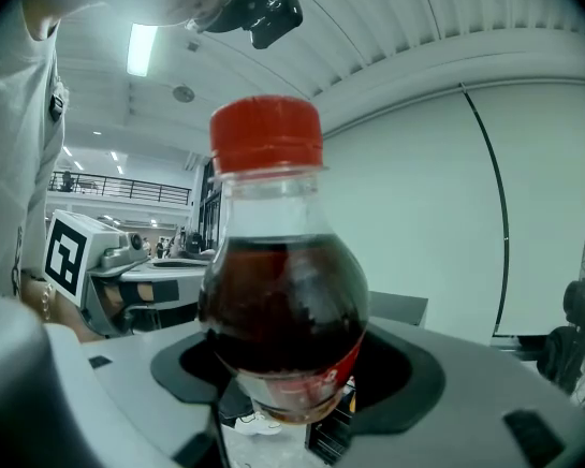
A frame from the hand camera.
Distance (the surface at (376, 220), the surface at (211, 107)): 81 in
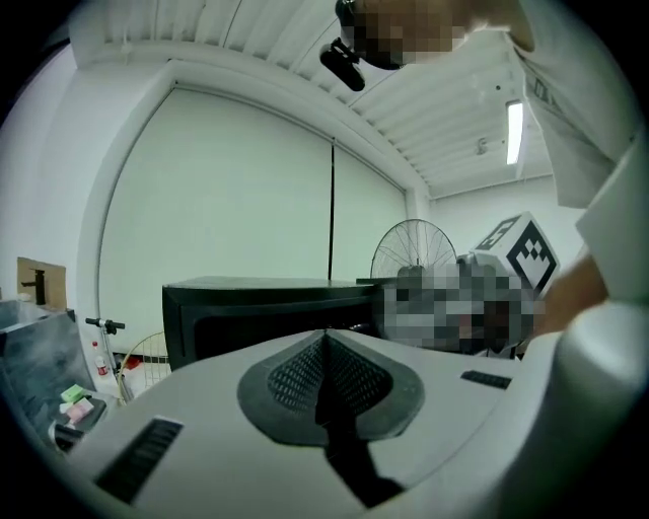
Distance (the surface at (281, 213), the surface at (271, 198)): 5 in
